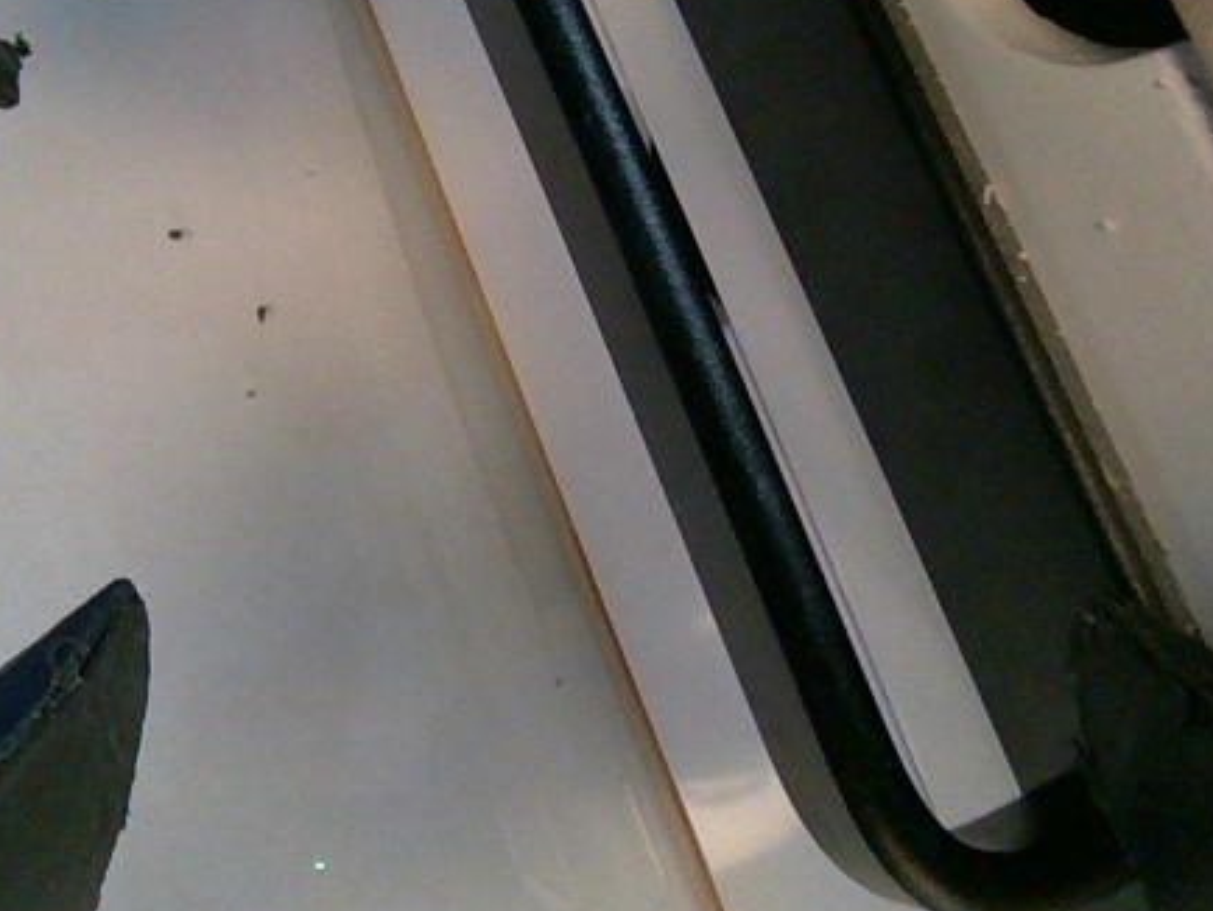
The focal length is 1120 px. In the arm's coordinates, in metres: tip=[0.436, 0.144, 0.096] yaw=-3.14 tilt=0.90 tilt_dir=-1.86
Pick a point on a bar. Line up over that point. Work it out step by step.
Bar: pixel (680, 308)
Spot straight below the gripper: (287, 690)
Offset right in the image ≈ 0.005 m
Offset up in the image ≈ 0.029 m
Image right, in the arm's axes = (cos(yaw), sin(yaw)) = (cos(-3.14), sin(-3.14)) = (-1.000, -0.002)
Image up, in the arm's axes = (-sin(yaw), cos(yaw)) = (0.002, -1.000)
Move = offset right × image right + offset up × image up = 0.005 × (-1.000, -0.002) + 0.029 × (0.002, -1.000) = (-0.005, -0.029) m
Goal = tip + move = (0.436, 0.144) + (-0.005, -0.029) = (0.431, 0.115) m
Length of the move = √((-0.005)² + (-0.029)²) = 0.029 m
Lined up to begin with (within 0.02 m)? 0.029 ≥ 0.02, so no
